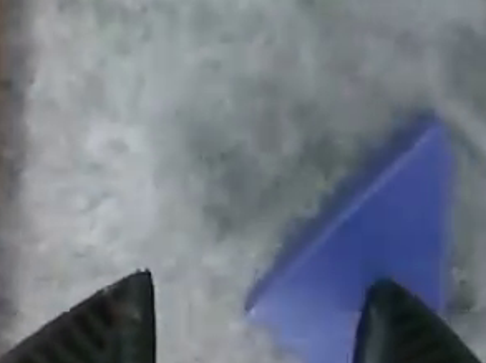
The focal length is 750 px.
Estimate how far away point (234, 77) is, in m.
0.123
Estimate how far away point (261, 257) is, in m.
0.137
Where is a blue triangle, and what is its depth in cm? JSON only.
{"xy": [385, 227], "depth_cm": 12.7}
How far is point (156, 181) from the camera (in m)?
0.131
